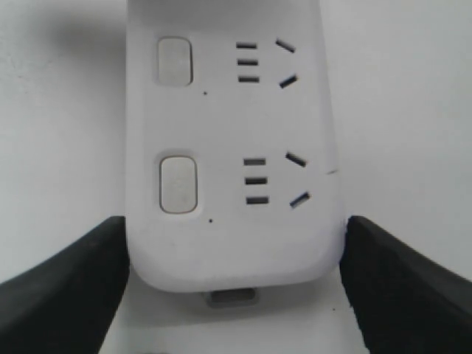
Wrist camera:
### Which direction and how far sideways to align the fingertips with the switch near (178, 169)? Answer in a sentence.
I'd say 1.9 centimetres left.

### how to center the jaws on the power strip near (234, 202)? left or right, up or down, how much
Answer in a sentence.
Move 0.2 centimetres left and 2.1 centimetres up.

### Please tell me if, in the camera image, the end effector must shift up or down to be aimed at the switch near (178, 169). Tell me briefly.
Needs to go up.

